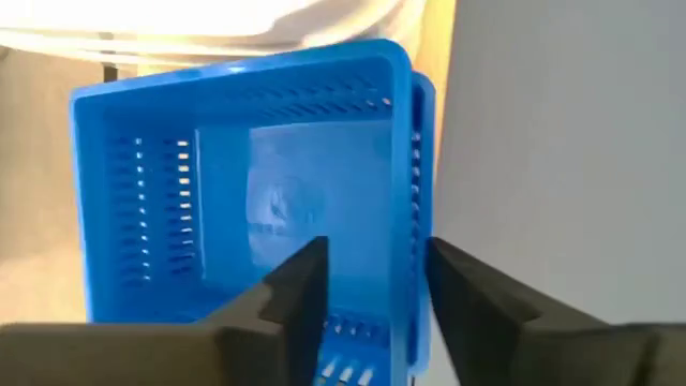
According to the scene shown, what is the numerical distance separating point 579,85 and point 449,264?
11.18 inches

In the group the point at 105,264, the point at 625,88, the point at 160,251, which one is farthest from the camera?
the point at 625,88

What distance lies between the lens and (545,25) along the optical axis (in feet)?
0.946

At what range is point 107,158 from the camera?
0.580ft

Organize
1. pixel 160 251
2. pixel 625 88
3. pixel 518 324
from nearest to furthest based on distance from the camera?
pixel 518 324
pixel 160 251
pixel 625 88

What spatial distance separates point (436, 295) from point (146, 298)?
0.170m

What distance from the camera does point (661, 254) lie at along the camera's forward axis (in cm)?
27.7

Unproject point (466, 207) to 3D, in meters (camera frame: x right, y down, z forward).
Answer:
(0.110, 0.011, 0.315)

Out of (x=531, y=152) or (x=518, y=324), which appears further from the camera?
(x=531, y=152)

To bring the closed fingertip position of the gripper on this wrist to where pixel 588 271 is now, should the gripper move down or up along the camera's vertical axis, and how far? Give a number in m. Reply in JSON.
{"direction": "down", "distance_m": 0.046}

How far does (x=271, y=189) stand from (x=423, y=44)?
111 millimetres

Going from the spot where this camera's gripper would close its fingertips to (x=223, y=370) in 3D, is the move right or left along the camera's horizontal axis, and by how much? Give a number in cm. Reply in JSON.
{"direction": "left", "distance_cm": 2.4}

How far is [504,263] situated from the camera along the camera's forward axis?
30.9 centimetres

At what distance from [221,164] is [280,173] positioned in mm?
41

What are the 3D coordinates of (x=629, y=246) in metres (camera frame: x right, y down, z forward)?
(0.234, 0.042, 0.283)

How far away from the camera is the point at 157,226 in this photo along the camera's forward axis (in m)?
0.198

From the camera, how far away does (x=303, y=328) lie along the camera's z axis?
7.3cm

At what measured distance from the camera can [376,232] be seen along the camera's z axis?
0.584 ft

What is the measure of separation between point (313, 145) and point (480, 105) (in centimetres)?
19.1

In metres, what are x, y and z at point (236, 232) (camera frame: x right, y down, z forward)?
(-0.065, 0.022, 0.206)

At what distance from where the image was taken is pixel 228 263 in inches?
8.26

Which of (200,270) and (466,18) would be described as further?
(466,18)

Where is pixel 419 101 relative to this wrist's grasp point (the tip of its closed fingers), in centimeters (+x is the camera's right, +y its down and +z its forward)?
(1.5, -5.1, 0.7)

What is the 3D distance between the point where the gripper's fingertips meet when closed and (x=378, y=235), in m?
0.069

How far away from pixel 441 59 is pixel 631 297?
0.876 feet

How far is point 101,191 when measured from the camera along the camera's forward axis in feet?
0.570
